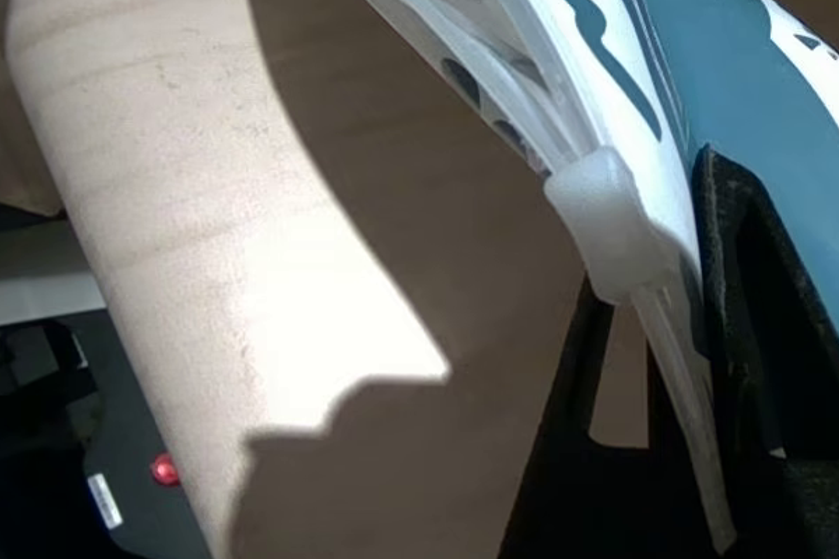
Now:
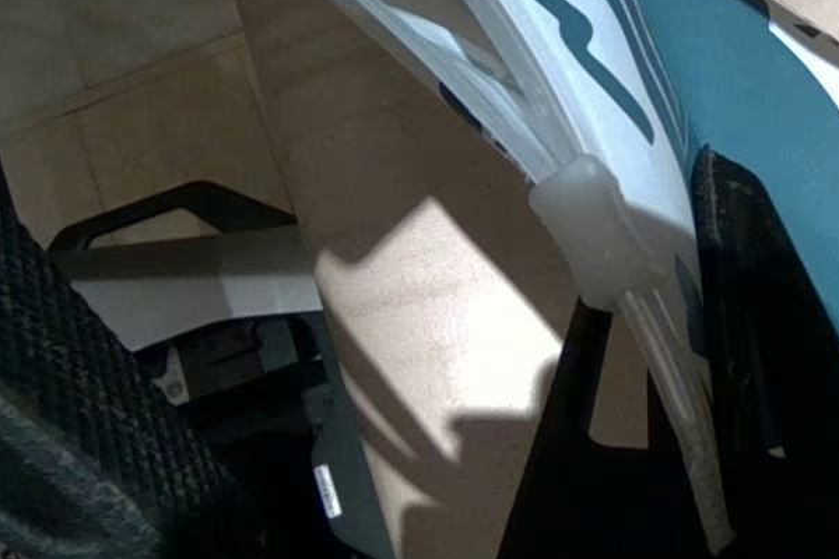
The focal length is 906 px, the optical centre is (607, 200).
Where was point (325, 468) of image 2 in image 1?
[100, 478]
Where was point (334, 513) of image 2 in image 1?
[115, 523]
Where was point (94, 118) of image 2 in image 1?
out of view
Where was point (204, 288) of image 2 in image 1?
out of view
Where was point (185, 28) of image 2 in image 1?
out of view
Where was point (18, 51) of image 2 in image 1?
out of view
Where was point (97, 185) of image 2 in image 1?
out of view
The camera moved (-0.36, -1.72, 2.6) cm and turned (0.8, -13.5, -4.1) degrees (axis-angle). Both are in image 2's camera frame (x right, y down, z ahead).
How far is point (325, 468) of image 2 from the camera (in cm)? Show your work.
Same point in image 1: (100, 478)
Lens distortion: small
Without the rotation = (100, 478) rotated by (-0.8, 13.5, 4.1) degrees = (334, 438)
Shift in y = 438 - 468 = -30 px
Pixels from centre = 438 - 200 = 238 px
Depth = (focal length * move down - pixels from centre * move ahead) / shift = (906 * (-1.72) - 238 * 2.6) / (-30) = (-1558.32 - 618.8) / (-30) = -2177.12 / (-30) = 72.6 cm
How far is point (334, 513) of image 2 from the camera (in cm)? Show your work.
Same point in image 1: (115, 523)
Lens distortion: small
Without the rotation = (115, 523) rotated by (-0.8, 13.5, 4.1) degrees = (343, 481)
Shift in y = 481 - 513 = -32 px
Pixels from centre = 481 - 200 = 281 px
Depth = (focal length * move down - pixels from centre * move ahead) / shift = (906 * (-1.72) - 281 * 2.6) / (-32) = (-1558.32 - 730.6) / (-32) = -2288.92 / (-32) = 71.5 cm
